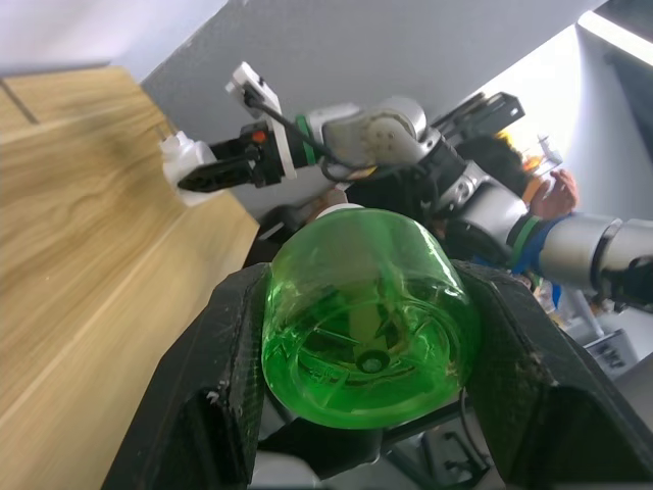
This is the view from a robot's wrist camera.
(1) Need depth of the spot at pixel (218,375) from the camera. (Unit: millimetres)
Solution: 61 millimetres
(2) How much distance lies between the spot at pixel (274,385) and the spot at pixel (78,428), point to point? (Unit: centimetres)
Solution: 25.8 centimetres
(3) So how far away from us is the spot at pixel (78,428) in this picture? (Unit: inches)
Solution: 10.4 inches
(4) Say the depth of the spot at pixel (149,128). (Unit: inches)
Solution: 21.1 inches
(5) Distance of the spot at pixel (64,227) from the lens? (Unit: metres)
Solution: 0.337 metres
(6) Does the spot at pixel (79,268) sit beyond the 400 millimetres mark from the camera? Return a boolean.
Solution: false
